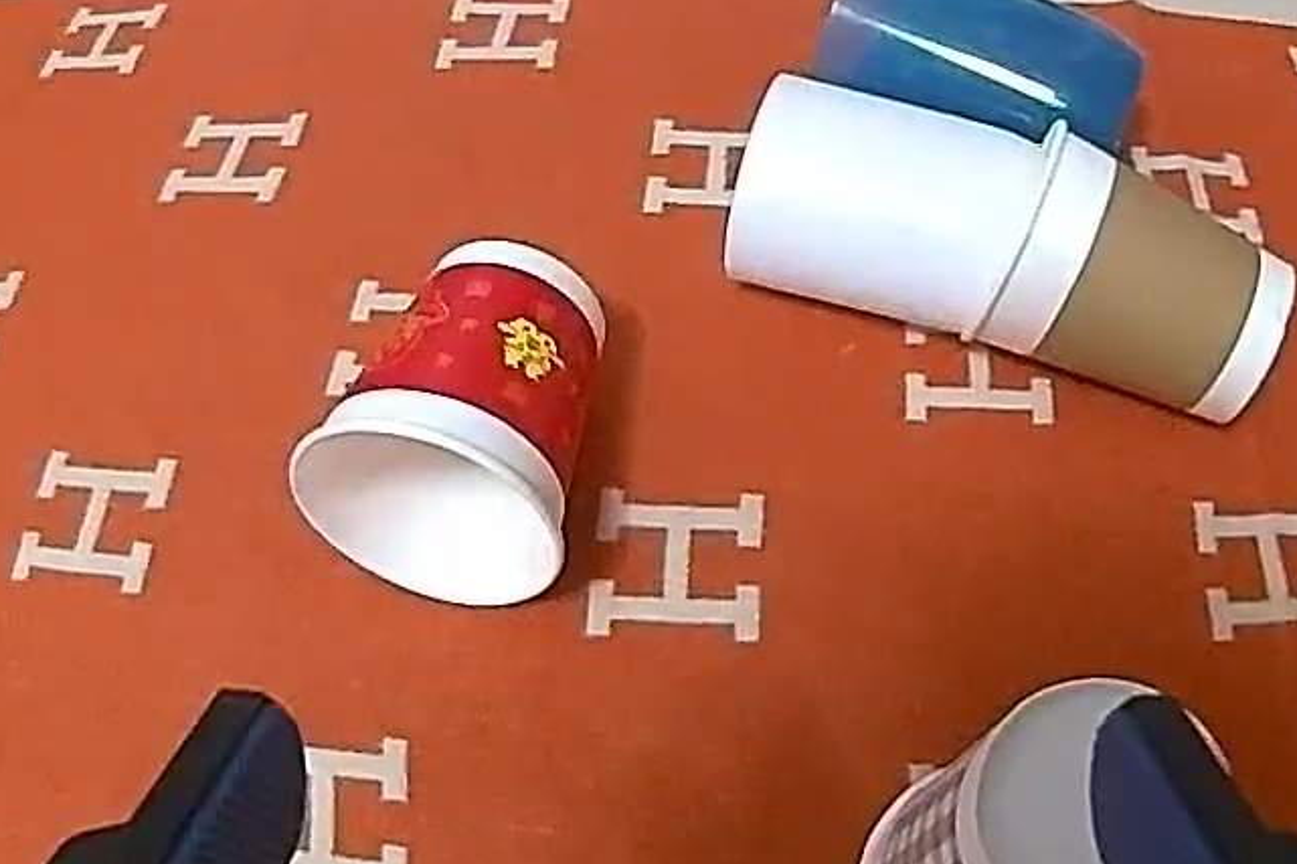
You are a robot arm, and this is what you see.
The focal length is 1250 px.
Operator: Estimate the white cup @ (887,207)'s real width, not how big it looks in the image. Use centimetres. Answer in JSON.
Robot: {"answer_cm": 8.6}
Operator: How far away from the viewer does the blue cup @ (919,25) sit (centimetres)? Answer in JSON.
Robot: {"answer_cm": 40.1}
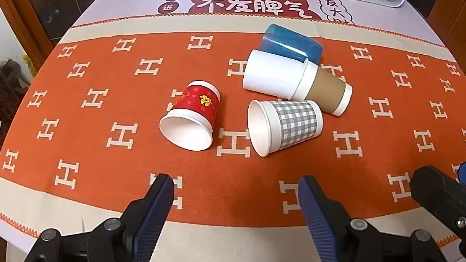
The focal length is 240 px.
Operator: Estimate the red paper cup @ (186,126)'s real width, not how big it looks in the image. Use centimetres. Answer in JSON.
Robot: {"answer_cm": 6.1}
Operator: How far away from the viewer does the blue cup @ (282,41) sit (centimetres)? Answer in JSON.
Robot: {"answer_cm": 39.3}
